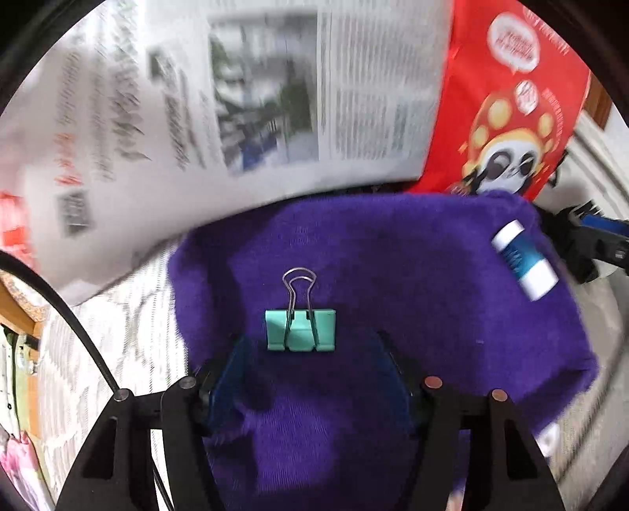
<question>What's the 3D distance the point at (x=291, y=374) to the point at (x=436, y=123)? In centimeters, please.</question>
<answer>19.4 centimetres</answer>
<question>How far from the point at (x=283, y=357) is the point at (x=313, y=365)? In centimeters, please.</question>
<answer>1.9 centimetres</answer>
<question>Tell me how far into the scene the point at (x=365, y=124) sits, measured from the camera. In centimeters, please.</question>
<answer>12.9 centimetres</answer>
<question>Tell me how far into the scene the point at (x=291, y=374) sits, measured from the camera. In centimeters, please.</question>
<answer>13.2 centimetres</answer>
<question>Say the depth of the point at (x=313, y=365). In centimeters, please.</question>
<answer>13.5 centimetres</answer>
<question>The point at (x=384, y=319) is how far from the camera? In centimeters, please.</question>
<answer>15.0 centimetres</answer>
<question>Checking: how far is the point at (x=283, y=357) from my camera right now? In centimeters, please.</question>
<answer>13.7 centimetres</answer>
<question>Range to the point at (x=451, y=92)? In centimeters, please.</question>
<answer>10.9 centimetres</answer>
